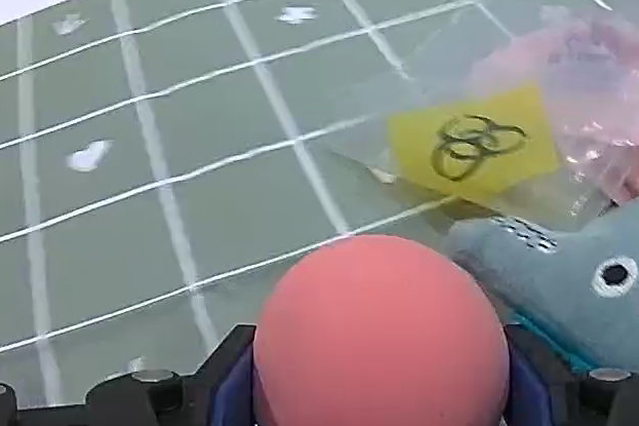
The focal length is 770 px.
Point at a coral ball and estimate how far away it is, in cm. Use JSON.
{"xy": [382, 358], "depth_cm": 11.3}
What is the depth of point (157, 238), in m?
0.225
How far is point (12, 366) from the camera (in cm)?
19.3
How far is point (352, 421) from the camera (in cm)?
11.1
